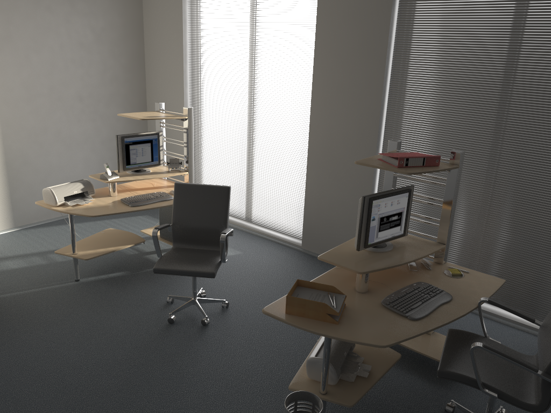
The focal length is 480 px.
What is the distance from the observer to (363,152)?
467 cm

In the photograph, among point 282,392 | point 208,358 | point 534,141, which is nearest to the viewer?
point 282,392

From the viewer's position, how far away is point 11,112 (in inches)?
210

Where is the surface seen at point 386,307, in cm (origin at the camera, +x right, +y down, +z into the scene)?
(66, 60, 284)

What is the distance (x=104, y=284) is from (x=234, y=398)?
1996mm

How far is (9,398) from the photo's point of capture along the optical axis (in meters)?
3.02

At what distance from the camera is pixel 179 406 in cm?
302

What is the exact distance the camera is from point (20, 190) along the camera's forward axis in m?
5.62

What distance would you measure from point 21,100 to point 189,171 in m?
2.14

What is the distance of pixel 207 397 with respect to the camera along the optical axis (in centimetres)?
310

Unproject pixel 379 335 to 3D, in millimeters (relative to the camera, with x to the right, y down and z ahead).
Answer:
(557, 696, 2565)

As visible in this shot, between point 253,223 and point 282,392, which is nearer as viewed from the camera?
point 282,392

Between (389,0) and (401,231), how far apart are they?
7.04 ft

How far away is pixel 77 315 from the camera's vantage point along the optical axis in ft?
13.0

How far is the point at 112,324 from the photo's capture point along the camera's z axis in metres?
3.86

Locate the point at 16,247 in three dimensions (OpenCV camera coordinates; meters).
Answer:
(-2.82, 0.44, 5.21)

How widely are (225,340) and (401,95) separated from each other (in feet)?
8.70

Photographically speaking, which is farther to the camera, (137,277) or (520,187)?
(137,277)

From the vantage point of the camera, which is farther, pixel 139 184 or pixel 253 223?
pixel 253 223

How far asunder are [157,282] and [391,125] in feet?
8.79

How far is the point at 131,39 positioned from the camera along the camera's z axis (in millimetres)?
6274

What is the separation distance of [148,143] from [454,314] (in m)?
3.41

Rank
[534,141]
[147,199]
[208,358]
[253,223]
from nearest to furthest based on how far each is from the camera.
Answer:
[208,358], [534,141], [147,199], [253,223]
